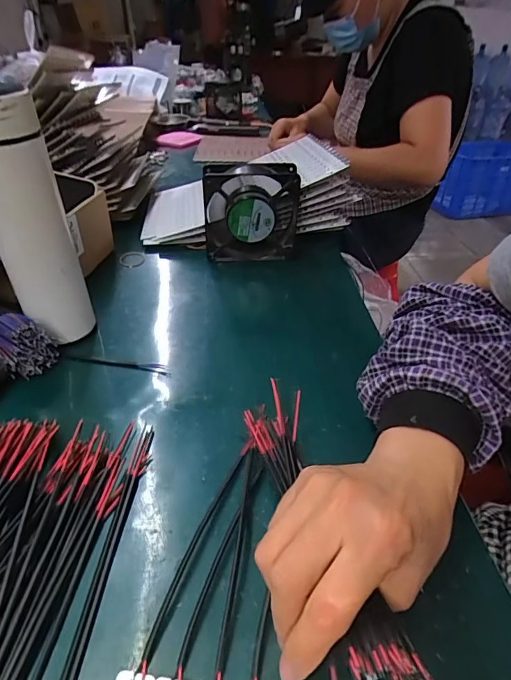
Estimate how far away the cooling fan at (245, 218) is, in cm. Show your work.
Endpoints: (251, 163), (251, 261)
Actual span ~ 13.0 cm
Span in the image = 261 - 163 = 98 px
Focal length ~ 430 px
Depth = focal length * actual span / span in the image = 430 * 13.0 / 98 = 57.0 cm
